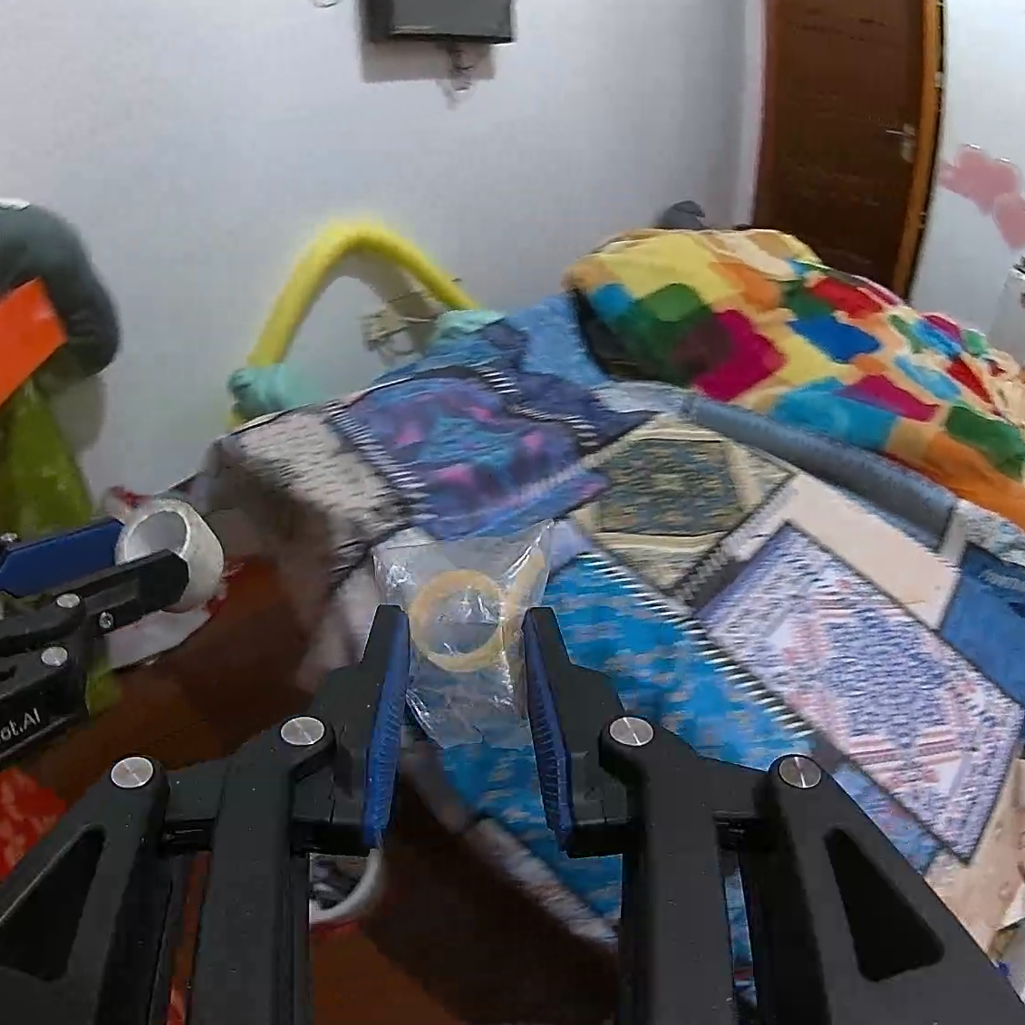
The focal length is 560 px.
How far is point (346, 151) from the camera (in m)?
1.062
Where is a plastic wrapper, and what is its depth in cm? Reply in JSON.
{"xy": [465, 594], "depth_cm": 12.7}
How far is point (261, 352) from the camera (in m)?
1.150
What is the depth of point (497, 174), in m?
1.372
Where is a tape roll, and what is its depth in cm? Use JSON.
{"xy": [163, 524], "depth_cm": 18.7}
